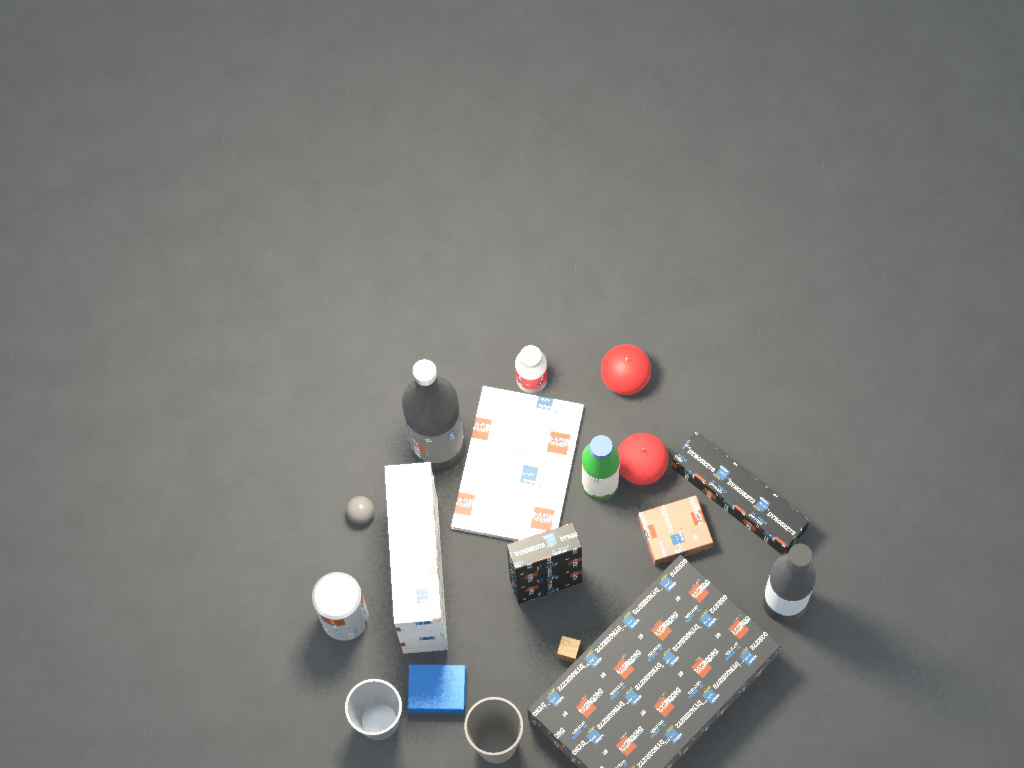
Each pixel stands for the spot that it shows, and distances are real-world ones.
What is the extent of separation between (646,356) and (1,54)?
3.672 feet

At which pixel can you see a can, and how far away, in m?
[340,606], 2.891 m

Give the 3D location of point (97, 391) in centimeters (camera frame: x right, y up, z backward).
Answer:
(-60.2, -1.1, -314.3)

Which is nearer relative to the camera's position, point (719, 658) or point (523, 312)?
point (719, 658)

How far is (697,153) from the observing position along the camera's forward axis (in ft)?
10.674

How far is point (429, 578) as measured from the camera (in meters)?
2.858

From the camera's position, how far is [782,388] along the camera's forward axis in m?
3.115

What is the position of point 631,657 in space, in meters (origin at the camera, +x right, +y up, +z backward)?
(0.161, -0.369, -2.920)

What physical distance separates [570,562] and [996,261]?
2.644ft

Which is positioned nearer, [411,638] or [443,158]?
[411,638]

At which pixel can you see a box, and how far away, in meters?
(437, 688), 2.948 meters

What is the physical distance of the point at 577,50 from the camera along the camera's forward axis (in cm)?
332.2

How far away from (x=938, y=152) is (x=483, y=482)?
854 millimetres

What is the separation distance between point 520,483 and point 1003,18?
105.4cm

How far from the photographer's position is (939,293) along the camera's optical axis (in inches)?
124.45

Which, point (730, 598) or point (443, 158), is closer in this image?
point (730, 598)

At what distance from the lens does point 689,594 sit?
294.9cm

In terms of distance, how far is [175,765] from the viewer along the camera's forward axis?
294.4 centimetres

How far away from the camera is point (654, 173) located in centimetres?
324.4
